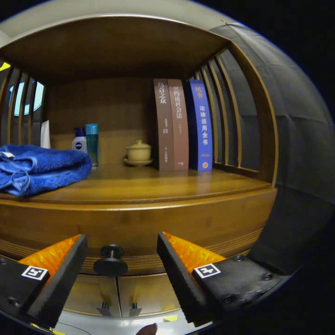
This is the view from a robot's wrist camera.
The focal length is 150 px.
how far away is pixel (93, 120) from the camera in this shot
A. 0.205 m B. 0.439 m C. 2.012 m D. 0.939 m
B.
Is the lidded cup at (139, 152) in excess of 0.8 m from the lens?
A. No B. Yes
A.
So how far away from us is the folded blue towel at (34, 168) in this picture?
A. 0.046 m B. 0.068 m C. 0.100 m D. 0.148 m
D.
